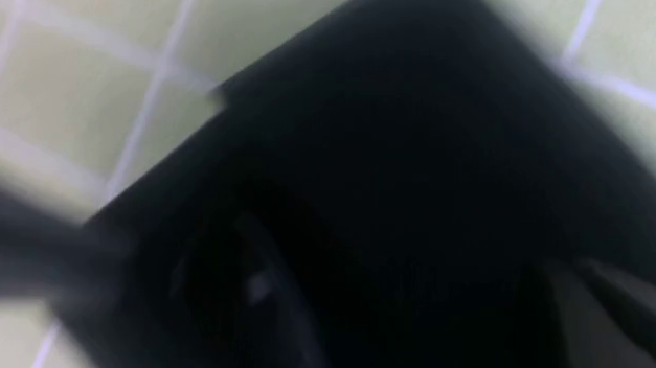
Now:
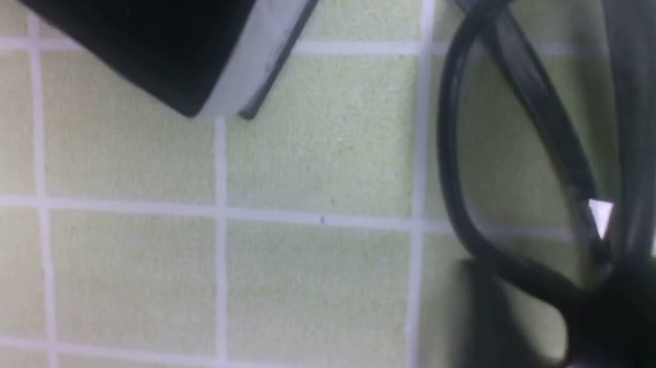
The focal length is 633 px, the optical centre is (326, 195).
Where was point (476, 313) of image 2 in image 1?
on the gripper
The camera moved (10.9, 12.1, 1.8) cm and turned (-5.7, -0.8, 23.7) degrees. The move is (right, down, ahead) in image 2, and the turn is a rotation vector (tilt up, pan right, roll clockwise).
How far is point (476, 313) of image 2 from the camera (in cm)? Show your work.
In image 1: it moves with the camera, so can't triangulate
Estimated depth ≈ 9.5 cm
